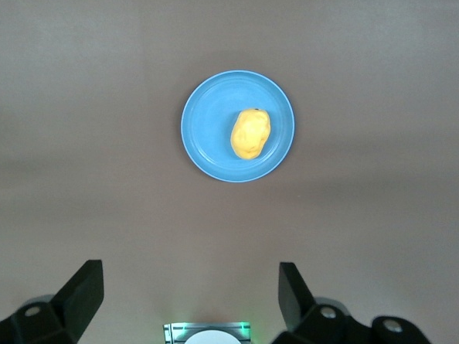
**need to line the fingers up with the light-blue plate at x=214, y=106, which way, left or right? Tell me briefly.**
Right for the light-blue plate at x=214, y=106.

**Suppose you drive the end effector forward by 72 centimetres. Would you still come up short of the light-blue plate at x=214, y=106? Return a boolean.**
false

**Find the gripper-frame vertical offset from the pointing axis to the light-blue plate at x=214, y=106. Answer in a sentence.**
The light-blue plate at x=214, y=106 is 11.1 centimetres up.

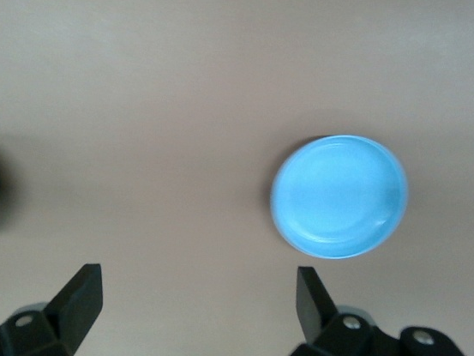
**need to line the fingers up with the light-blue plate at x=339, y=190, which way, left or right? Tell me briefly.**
Right for the light-blue plate at x=339, y=190.

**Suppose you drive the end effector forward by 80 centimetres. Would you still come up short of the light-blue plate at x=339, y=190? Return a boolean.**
false

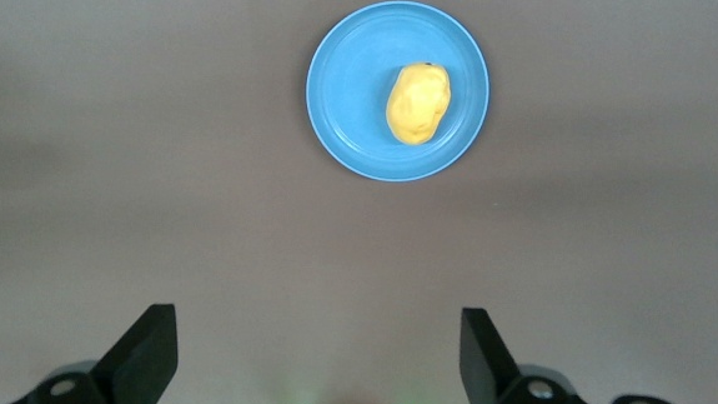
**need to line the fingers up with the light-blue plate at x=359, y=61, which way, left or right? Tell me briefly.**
Right for the light-blue plate at x=359, y=61.

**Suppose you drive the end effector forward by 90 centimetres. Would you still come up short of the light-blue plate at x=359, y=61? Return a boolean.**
false

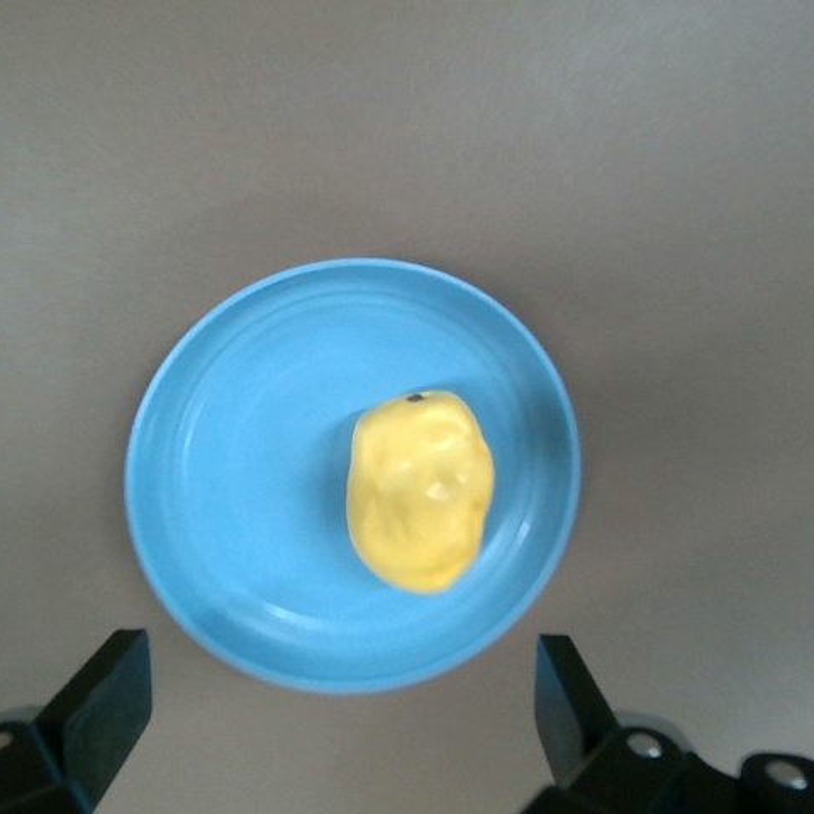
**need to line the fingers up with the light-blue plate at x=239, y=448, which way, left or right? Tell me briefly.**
Left for the light-blue plate at x=239, y=448.

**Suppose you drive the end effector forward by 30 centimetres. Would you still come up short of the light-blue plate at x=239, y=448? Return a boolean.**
false

